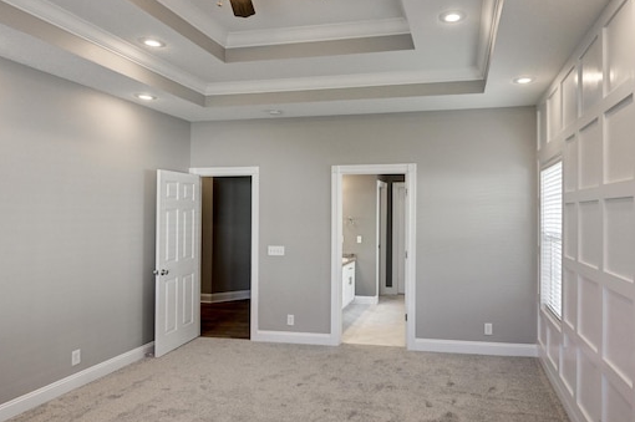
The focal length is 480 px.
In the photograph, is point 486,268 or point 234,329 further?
point 234,329

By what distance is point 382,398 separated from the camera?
12.4 feet

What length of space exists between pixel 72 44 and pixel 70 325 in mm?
2250

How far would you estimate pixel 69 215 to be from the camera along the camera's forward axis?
156 inches

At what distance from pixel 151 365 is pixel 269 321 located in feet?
4.49

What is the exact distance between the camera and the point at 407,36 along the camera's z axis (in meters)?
3.68

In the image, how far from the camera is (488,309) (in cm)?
491

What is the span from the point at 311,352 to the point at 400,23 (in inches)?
131

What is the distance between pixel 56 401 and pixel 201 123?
3182 millimetres

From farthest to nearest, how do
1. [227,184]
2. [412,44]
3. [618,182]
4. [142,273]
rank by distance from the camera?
[227,184], [142,273], [412,44], [618,182]

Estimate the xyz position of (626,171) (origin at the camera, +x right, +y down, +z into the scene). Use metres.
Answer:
(1.45, -0.19, 2.18)

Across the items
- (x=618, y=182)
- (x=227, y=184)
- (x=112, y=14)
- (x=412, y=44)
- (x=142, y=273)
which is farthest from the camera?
(x=227, y=184)

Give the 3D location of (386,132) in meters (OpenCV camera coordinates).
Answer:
(0.76, -0.86, 5.14)

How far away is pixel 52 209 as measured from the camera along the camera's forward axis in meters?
3.81

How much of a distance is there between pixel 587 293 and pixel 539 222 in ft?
6.15

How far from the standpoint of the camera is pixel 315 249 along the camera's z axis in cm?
538

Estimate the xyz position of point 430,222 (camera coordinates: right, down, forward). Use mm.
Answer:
(1201, 116, 5042)

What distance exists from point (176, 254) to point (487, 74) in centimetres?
357

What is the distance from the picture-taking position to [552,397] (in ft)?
12.2

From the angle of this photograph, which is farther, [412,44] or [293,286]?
[293,286]

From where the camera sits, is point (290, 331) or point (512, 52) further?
point (290, 331)

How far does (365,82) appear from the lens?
448cm

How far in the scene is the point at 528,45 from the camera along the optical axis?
2978 mm
